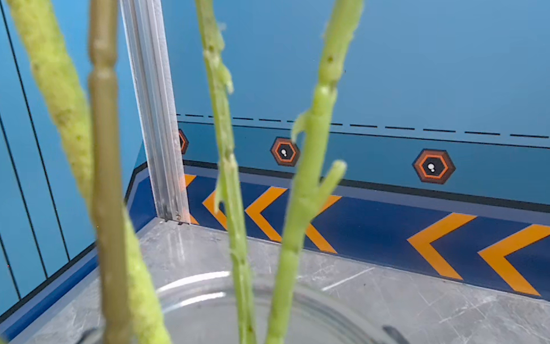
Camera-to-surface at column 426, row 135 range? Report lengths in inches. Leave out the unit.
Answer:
19.2
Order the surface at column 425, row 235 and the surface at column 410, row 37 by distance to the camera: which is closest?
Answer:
surface at column 410, row 37
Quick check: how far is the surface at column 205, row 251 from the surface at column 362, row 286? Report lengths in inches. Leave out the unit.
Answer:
8.4
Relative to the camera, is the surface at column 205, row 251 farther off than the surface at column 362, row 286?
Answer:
Yes
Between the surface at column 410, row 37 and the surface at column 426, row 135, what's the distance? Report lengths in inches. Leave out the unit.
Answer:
4.5
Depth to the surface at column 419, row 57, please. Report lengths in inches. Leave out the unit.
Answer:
18.0
